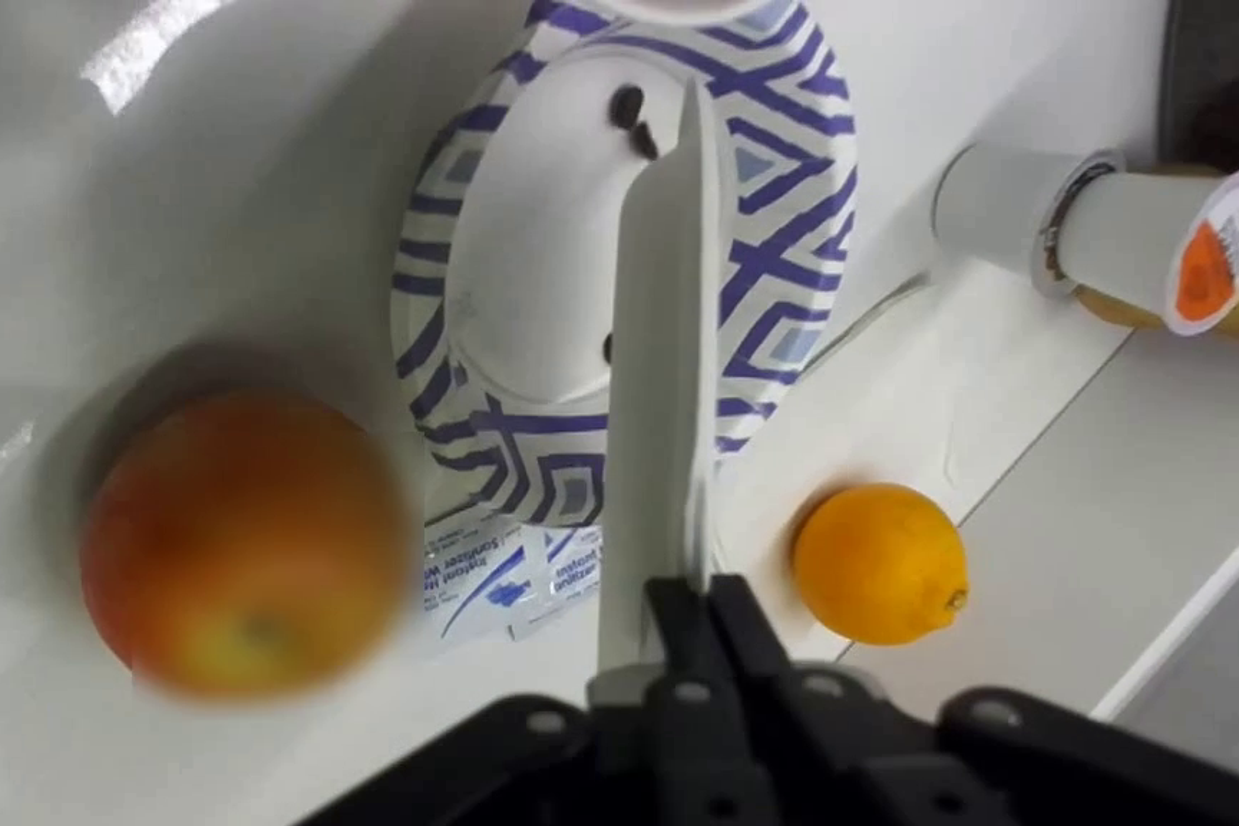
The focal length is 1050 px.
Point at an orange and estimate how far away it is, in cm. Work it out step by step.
Position in the image: (876, 557)
Edge pixels: (792, 564), (965, 564)
Size in pixels = 965 - 792 = 173 px
Real size: about 6.6 cm
Distance from the camera = focal length * real size / size in pixels = 1050 * 6.6 / 173 = 40.1 cm
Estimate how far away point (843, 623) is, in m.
0.430
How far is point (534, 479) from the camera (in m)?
0.307
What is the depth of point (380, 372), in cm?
29.5
